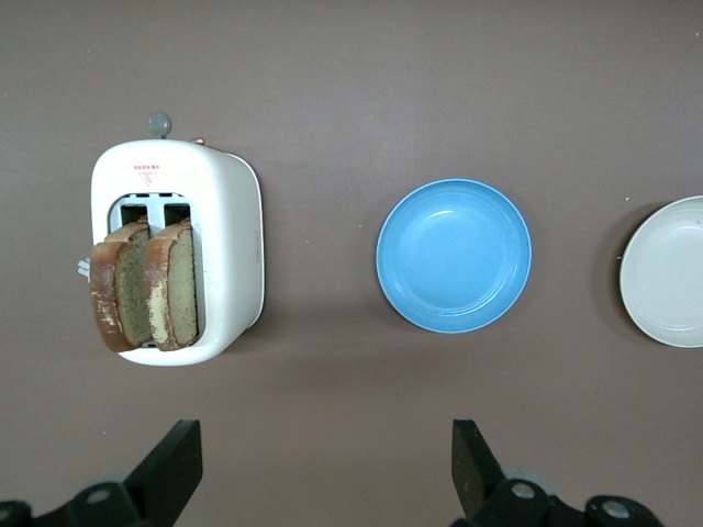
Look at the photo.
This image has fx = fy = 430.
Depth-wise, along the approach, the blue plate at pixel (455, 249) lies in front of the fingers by 0.403 m.
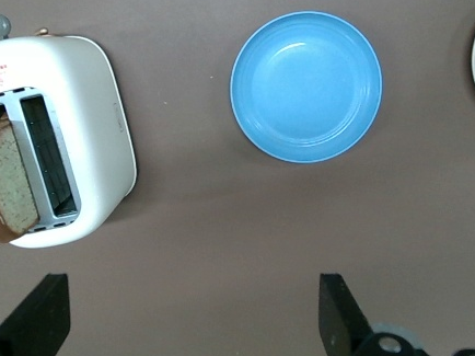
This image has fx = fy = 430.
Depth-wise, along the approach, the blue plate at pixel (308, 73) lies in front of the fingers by 0.417 m.
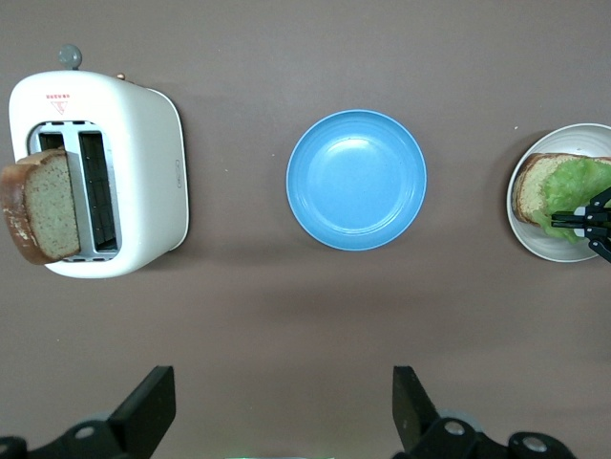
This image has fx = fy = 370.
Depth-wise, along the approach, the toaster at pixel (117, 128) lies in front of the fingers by 0.231 m.
